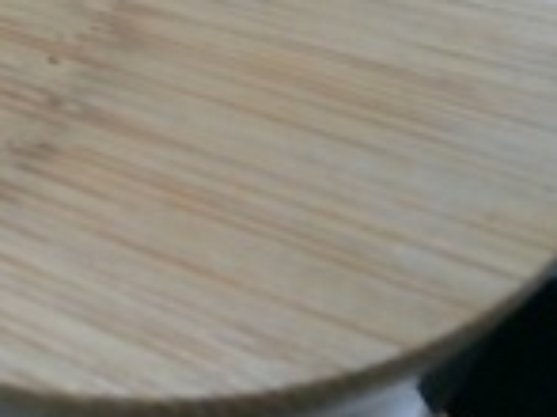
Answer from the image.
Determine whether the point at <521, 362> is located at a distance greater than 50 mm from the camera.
yes

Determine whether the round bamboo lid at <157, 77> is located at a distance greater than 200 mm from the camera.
no

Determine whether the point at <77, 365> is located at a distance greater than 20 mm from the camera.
yes

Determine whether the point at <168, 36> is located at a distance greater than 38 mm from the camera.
yes

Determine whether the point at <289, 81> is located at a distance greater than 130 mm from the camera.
no

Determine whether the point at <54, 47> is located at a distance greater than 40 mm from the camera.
yes

